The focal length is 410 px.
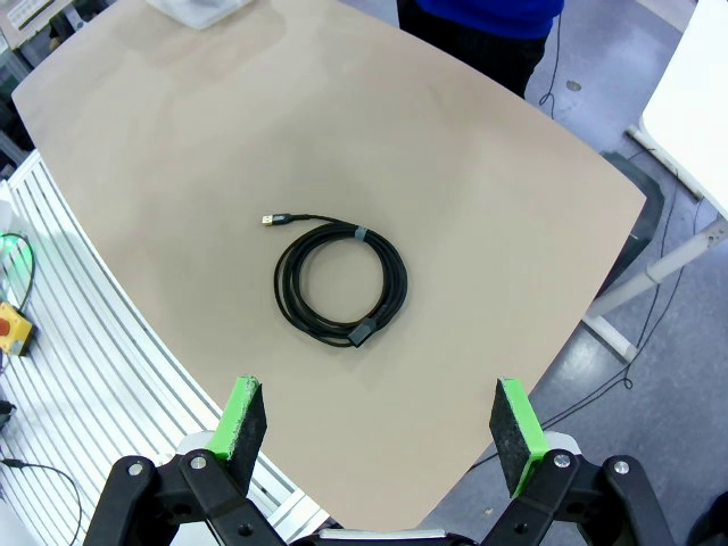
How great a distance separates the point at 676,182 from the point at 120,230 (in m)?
2.107

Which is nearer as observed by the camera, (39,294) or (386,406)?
(386,406)

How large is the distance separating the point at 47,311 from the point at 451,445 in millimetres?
754

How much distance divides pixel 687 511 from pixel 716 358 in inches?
24.97

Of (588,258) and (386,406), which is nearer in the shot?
(386,406)

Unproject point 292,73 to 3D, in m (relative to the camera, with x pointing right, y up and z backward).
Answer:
(-0.116, 0.332, -0.583)

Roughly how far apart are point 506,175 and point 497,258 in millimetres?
123

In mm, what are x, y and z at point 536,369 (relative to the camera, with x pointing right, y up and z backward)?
(194, -97, -437)

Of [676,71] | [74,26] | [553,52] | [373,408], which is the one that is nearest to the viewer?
[373,408]

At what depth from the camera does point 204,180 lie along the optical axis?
526 millimetres

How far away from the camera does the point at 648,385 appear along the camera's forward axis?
4.058ft

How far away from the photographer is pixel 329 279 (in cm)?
47.6

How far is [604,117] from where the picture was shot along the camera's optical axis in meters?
1.628

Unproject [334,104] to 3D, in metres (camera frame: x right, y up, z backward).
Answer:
(-0.046, 0.262, -0.559)

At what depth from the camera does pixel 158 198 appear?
0.520 metres

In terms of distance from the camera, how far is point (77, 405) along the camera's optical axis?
1.883 feet

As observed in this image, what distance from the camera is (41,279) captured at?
0.649 metres

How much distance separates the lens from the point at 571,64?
5.725 feet

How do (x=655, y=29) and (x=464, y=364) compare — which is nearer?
(x=464, y=364)

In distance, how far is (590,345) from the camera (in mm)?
1302

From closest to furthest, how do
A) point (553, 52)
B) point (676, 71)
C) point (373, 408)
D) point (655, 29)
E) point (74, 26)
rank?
point (373, 408)
point (676, 71)
point (74, 26)
point (553, 52)
point (655, 29)

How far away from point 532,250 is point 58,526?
2.990ft

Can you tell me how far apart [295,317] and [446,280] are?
17.9 cm
